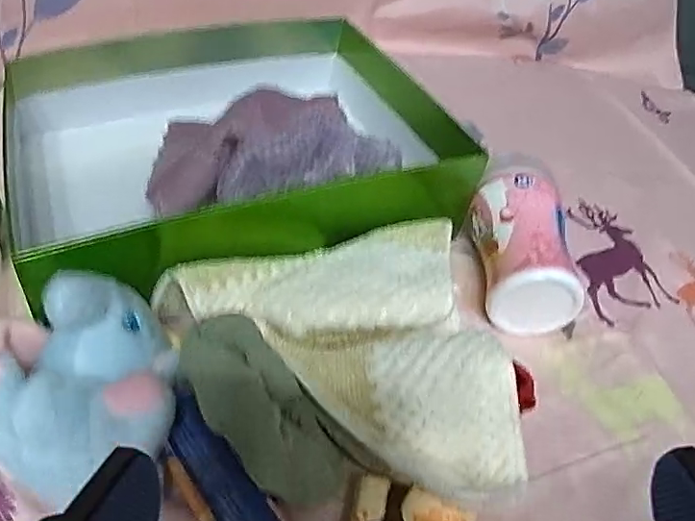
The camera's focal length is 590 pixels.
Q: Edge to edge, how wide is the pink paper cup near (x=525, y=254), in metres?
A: Close to 0.053 metres.
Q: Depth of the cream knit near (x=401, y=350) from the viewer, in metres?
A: About 0.257 metres.
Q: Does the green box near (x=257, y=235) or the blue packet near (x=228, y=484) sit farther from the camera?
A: That's the green box.
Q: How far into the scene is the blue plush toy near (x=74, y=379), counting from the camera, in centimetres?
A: Roughly 19.9 centimetres.
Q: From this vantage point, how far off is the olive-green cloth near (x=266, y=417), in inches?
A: The depth is 8.0 inches.
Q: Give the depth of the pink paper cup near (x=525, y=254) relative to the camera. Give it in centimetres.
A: That's 32.7 centimetres.
